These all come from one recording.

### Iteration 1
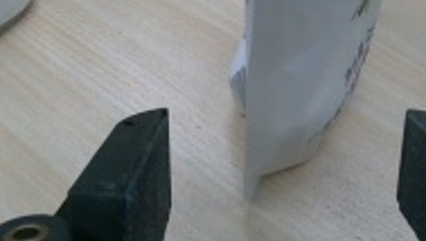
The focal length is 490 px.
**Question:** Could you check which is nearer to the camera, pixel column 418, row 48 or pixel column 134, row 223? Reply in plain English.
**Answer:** In this photo, of pixel column 418, row 48 and pixel column 134, row 223, the one closer to the camera is pixel column 134, row 223.

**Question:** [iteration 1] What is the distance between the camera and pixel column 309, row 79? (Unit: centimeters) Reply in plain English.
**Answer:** The camera is separated from pixel column 309, row 79 by 11.4 cm.

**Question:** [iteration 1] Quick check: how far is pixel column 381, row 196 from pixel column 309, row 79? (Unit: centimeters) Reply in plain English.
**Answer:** In the real scene, pixel column 381, row 196 and pixel column 309, row 79 are separated by 5.6 cm, point to point.


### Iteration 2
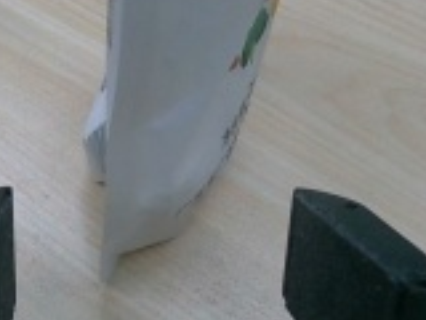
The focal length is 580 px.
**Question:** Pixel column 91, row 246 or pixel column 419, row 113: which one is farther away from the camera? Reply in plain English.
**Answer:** From the camera's viewpoint, the farther of pixel column 91, row 246 and pixel column 419, row 113 is pixel column 419, row 113.

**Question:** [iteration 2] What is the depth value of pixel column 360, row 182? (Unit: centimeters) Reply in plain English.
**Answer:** The distance from the camera to pixel column 360, row 182 comes out to 18.4 cm.

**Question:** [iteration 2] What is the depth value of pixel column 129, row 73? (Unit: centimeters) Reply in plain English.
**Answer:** The camera sees pixel column 129, row 73 at a depth of 10.4 cm.

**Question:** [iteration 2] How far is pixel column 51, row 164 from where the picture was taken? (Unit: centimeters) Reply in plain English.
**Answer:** In camera coordinates, pixel column 51, row 164 has a depth of 16.5 cm.

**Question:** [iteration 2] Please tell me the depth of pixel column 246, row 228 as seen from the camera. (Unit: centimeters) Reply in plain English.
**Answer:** The camera sees pixel column 246, row 228 at a depth of 16.5 cm.

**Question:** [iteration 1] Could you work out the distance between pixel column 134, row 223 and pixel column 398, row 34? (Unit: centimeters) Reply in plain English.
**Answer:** From pixel column 134, row 223 to pixel column 398, row 34 it is 15.1 cm.

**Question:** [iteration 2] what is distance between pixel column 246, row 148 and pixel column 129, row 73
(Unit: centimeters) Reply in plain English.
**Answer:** distance from pixel column 246, row 148 to pixel column 129, row 73 is roughly 8.4 cm

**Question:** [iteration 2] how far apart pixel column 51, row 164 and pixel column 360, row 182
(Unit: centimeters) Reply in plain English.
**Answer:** Pixel column 360, row 182 lies at a distance from pixel column 51, row 164 of about 9.2 cm.

